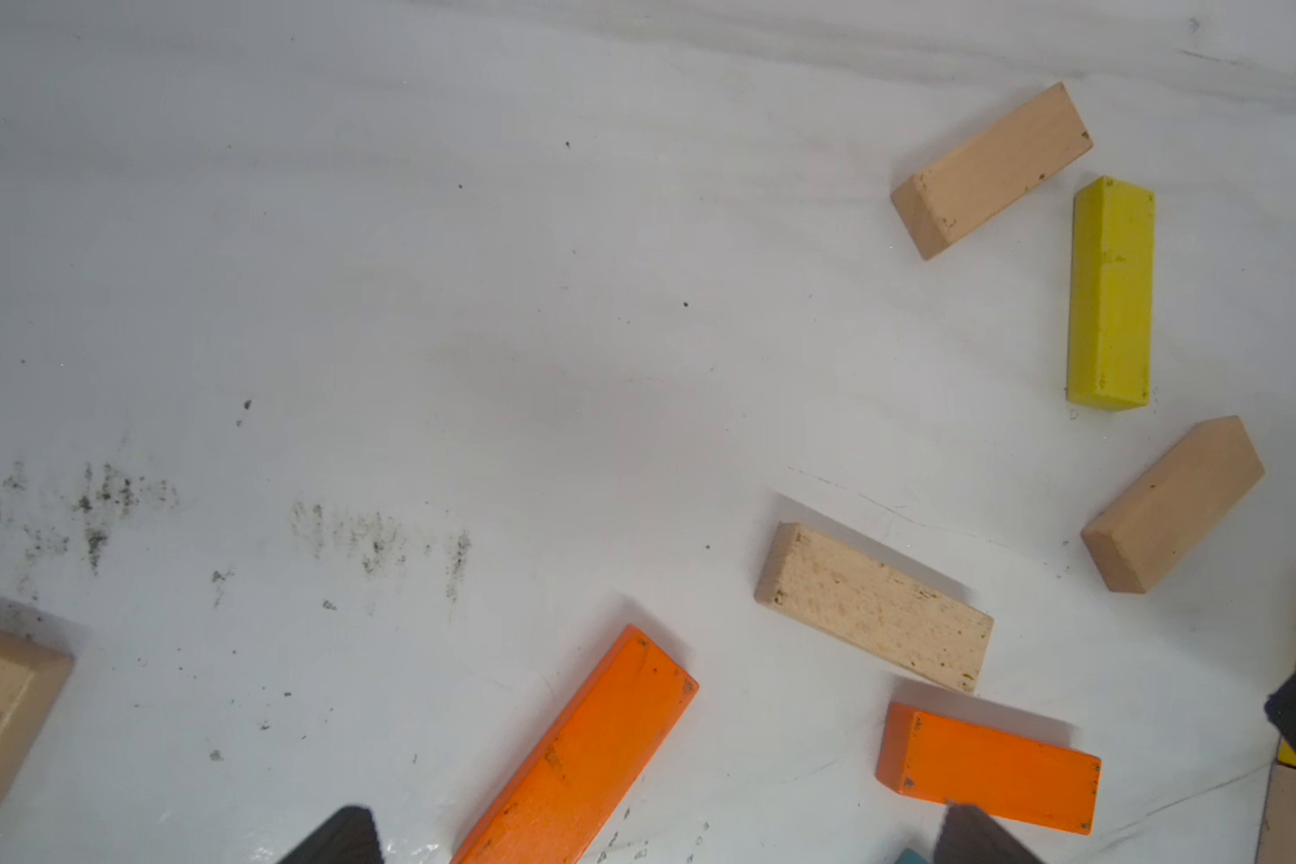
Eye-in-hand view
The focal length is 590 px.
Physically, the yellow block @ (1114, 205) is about 9.1 cm in length.
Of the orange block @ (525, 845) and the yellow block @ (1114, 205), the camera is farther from the yellow block.
